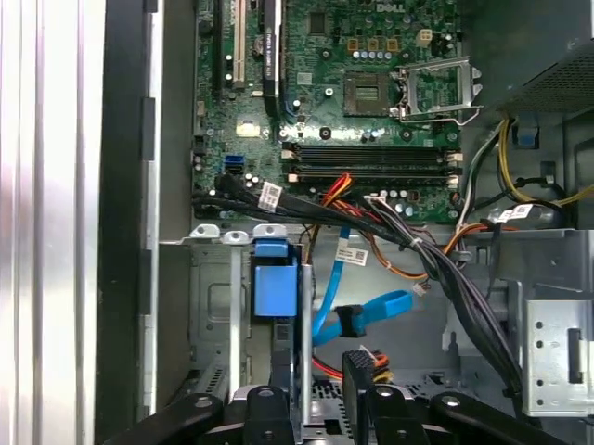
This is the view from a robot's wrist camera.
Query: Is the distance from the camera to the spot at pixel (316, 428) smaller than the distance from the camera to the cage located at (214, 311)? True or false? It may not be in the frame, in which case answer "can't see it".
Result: True
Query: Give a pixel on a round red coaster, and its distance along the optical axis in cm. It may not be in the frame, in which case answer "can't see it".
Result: can't see it
